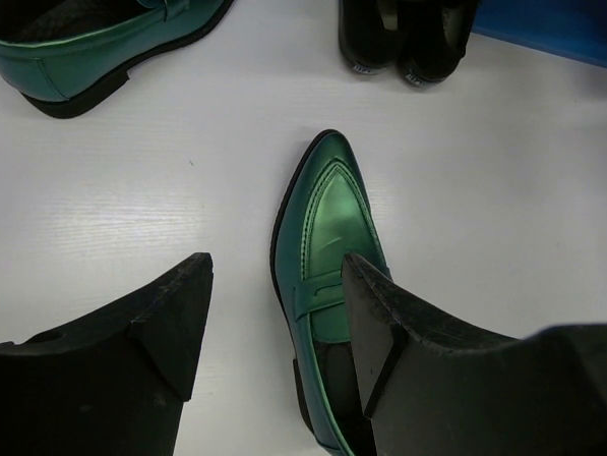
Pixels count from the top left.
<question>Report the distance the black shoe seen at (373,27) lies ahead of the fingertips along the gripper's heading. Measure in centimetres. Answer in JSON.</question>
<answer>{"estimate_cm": 28.9}</answer>
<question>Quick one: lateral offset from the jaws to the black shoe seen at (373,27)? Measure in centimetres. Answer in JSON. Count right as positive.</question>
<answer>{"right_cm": 8.4}</answer>
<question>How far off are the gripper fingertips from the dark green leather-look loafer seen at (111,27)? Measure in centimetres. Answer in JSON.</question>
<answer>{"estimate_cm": 26.8}</answer>
